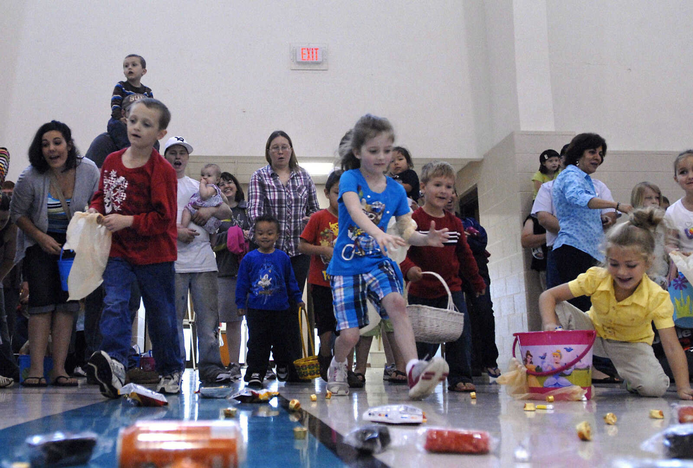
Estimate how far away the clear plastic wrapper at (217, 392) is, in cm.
301.2
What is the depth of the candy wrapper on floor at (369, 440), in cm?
149.6
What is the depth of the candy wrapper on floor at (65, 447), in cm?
133.6
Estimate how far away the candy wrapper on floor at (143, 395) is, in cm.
254.9
